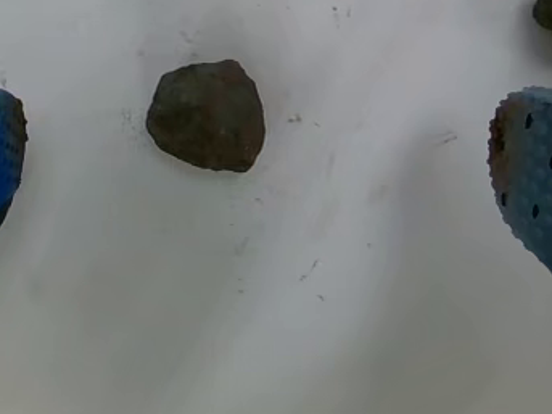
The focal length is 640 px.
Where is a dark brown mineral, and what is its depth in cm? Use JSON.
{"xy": [205, 120], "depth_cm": 13.1}
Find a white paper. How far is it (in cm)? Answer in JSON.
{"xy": [325, 321], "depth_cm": 16.6}
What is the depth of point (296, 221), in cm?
15.7
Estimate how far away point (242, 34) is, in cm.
14.2
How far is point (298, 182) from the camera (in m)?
0.154
